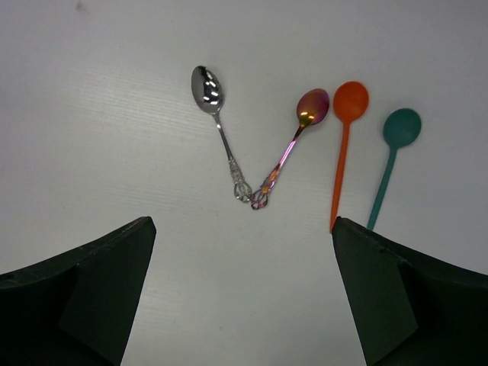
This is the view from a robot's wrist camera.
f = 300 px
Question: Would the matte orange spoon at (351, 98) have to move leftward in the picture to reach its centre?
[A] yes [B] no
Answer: A

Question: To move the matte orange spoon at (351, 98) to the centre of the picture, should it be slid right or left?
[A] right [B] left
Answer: B

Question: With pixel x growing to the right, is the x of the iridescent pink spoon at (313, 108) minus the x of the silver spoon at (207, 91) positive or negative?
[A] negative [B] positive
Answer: B

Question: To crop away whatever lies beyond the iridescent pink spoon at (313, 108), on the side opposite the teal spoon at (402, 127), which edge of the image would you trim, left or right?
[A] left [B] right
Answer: A

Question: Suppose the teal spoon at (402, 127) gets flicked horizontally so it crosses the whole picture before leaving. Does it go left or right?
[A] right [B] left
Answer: B

